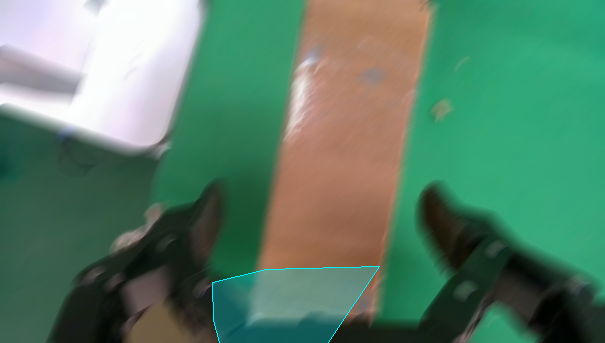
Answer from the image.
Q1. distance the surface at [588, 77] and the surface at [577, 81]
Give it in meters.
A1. 0.011

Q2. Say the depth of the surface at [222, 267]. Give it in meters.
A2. 0.358

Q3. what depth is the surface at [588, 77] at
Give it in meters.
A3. 0.314

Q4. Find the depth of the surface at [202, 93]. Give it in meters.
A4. 0.362

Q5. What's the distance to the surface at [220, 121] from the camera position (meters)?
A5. 0.359

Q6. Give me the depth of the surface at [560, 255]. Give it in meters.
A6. 0.312

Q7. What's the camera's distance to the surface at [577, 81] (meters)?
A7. 0.315

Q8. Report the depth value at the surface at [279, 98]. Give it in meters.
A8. 0.351

